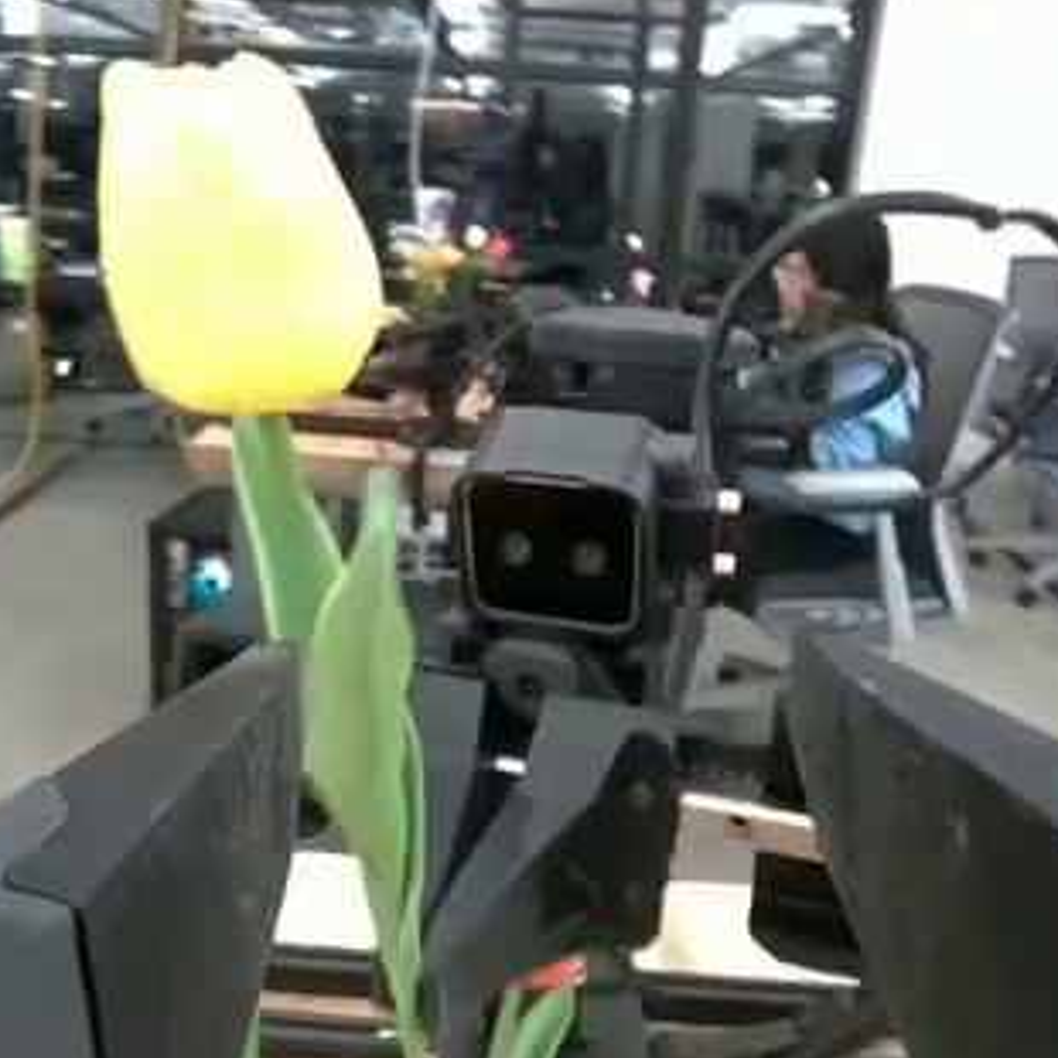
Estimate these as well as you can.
I'd like to know the width of the yellow tulip at [240, 267]. (Unit: centimetres) Just the number.
3.2
Range to the yellow tulip at [240, 267] in centimetres? Just the number.
13.0
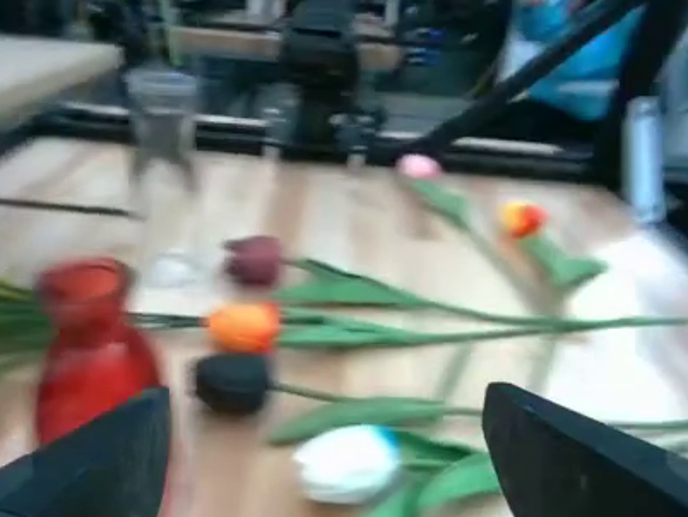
I'd like to know the width of the maroon tulip at [254, 259]. (Unit: centimetres) Just the number.
4.2
Range to the red vase at [101, 362] in centimetres? Just the number.
20.9
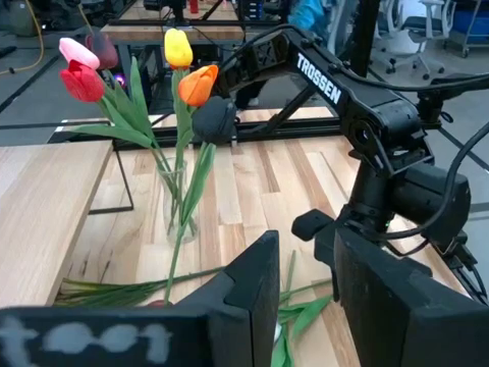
Range to the yellow tulip at [177, 45] in centimetres? Just the number.
42.3
